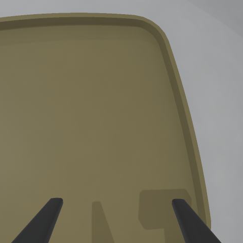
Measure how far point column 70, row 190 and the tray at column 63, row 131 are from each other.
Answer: ~2 in
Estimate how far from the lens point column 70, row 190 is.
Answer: ~7 in
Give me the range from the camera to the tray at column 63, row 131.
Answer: ~7 in
